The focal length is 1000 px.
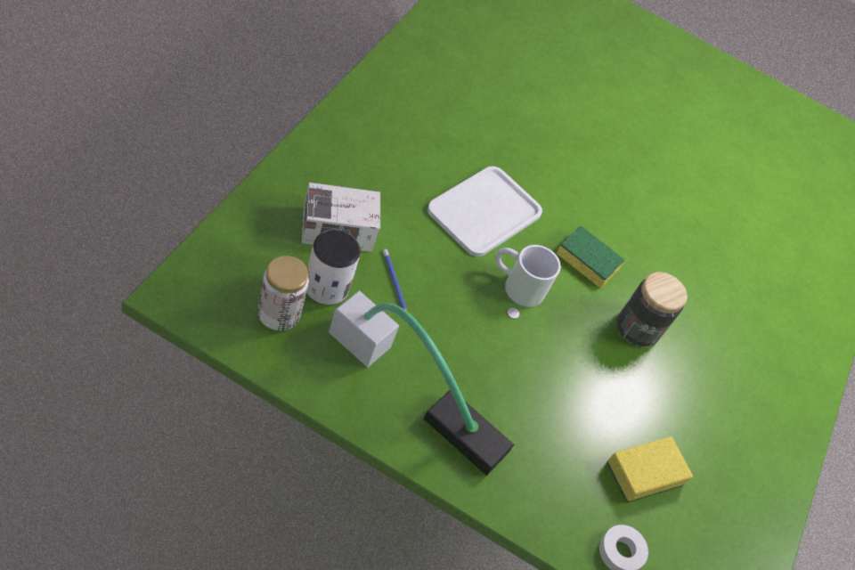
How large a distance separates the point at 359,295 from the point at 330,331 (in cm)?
7.7

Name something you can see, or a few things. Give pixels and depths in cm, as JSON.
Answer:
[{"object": "tray", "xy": [484, 210], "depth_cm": 180.2}, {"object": "box", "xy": [341, 213], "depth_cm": 163.7}]

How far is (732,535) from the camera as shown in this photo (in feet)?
5.037

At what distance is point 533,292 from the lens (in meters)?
1.667

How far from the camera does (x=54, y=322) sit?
2.233 meters

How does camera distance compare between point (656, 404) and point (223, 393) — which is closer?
point (656, 404)

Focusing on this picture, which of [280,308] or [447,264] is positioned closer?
[280,308]

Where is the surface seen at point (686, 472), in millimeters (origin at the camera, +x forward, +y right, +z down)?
(1540, 400, 290)

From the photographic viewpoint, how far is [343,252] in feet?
5.036

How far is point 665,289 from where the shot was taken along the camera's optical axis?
1.637m

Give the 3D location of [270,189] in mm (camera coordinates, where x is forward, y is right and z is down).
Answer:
(1717, -271, -165)

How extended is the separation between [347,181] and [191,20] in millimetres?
1384

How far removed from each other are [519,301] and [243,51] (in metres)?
1.539

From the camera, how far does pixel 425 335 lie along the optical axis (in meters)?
1.338

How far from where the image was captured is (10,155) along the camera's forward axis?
97.25 inches

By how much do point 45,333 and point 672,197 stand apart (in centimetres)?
138.1

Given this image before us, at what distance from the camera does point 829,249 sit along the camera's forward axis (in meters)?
1.963
